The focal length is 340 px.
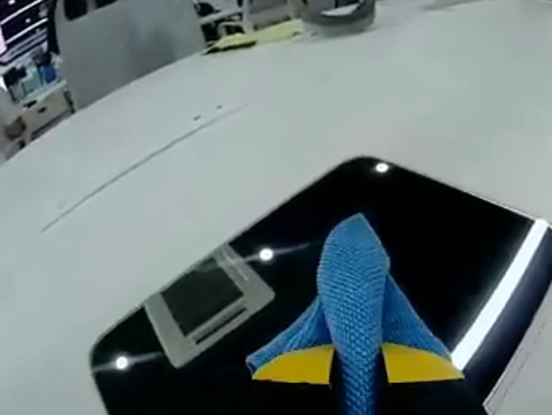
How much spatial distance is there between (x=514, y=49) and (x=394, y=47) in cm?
20.0

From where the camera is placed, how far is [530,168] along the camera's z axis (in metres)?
0.186

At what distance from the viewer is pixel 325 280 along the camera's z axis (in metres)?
0.127

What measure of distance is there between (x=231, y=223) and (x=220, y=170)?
0.078 m

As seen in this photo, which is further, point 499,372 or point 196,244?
point 196,244

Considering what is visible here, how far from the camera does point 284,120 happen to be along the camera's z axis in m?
0.339

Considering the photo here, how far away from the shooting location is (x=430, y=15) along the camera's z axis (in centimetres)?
70.6

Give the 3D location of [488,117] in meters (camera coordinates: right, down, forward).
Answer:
(0.184, -0.081, 0.251)

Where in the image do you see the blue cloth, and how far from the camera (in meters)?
(359, 318), 0.108 meters

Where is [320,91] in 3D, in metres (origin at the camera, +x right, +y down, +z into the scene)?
(0.049, -0.137, 0.385)

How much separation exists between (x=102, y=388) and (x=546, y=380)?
20.5cm

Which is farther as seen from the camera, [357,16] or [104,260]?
[357,16]

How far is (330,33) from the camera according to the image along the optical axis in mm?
649

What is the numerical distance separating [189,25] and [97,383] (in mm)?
1074

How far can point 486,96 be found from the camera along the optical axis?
28.3cm

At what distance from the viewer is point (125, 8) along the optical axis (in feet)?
2.811

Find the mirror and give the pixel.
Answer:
[346,286]

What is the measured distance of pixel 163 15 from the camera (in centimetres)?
92.1

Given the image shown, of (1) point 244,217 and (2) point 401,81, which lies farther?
(2) point 401,81
